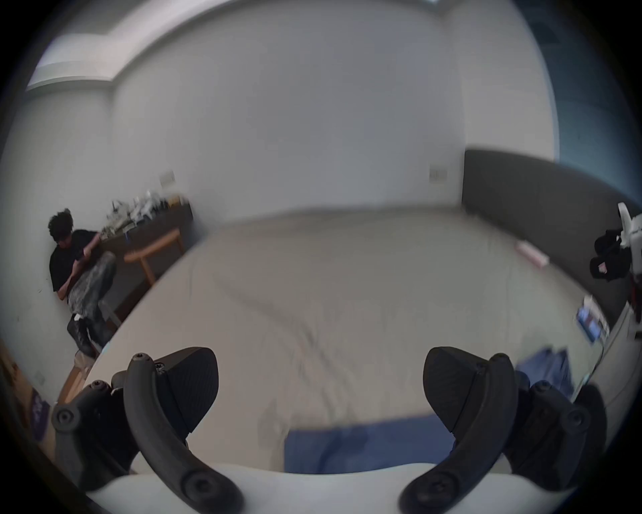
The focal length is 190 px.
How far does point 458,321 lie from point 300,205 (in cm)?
121.5

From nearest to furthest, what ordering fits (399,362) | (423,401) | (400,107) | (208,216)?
(423,401), (399,362), (400,107), (208,216)

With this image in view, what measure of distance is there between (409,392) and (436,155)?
153.7 centimetres

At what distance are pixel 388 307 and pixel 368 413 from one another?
0.941ft

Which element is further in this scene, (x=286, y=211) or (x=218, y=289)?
(x=286, y=211)

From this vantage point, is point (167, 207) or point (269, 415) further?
point (167, 207)

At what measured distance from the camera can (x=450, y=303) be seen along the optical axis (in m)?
0.460

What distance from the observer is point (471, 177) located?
1079 millimetres

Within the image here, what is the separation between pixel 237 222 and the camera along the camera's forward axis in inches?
52.49

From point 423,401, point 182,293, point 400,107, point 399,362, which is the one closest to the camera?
point 423,401

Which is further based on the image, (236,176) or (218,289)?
(236,176)

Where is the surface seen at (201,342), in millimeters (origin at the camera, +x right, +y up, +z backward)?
(-324, -230, -415)

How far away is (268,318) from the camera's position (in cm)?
49.6

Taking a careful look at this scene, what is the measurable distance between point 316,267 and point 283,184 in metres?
0.839

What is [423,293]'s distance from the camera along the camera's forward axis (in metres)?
0.512

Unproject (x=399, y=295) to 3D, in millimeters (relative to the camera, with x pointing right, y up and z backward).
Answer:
(230, -111, -520)

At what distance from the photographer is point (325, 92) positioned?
3.122 ft

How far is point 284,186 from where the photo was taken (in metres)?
1.278

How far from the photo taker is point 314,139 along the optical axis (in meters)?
1.121

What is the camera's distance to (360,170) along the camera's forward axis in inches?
48.40

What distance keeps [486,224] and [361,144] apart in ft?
3.312

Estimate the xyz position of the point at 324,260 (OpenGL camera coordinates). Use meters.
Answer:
(0.013, -0.012, -0.738)

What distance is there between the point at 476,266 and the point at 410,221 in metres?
0.525
